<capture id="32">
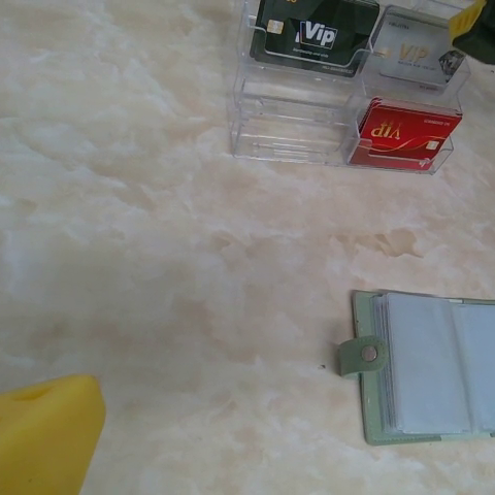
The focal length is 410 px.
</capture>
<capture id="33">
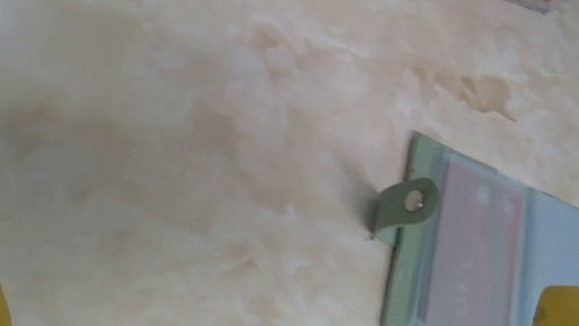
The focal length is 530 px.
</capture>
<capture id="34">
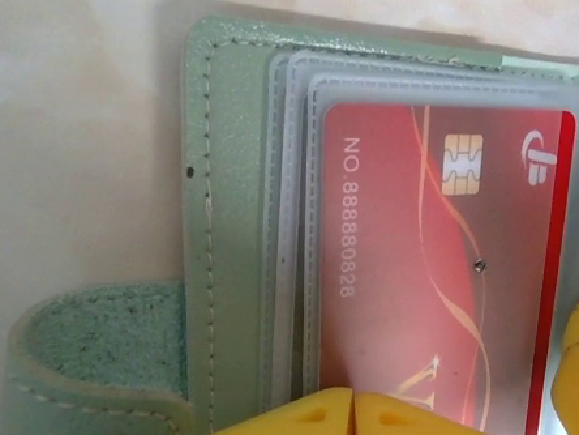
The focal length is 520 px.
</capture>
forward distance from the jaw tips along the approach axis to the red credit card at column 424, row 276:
10 mm
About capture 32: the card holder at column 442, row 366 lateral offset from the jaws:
101 mm to the right
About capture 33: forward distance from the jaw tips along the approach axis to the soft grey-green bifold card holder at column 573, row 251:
170 mm
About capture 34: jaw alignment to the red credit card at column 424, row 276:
13 mm to the right and 24 mm up
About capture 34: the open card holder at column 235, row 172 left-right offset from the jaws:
18 mm to the left
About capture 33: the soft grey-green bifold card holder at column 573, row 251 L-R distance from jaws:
175 mm to the right
